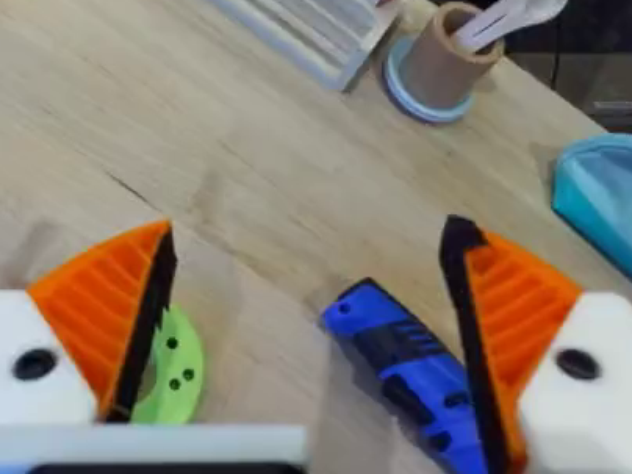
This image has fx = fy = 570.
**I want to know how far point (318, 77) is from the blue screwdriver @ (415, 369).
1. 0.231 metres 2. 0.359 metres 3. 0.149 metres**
1. 0.231 metres

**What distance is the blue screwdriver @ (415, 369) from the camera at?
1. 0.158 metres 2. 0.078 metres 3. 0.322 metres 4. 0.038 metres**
3. 0.322 metres

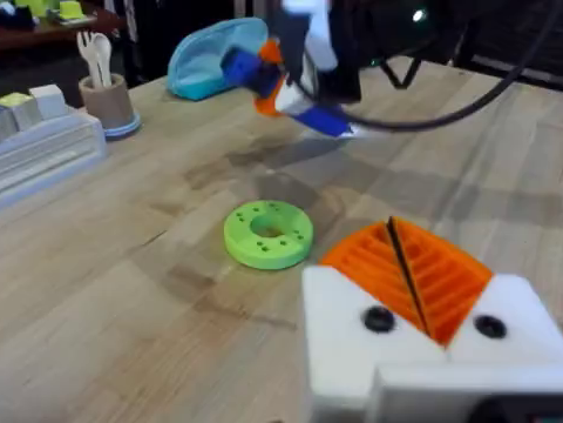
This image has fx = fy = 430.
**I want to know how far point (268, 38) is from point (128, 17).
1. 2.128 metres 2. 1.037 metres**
1. 2.128 metres

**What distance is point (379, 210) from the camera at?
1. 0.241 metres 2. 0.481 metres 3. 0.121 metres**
2. 0.481 metres

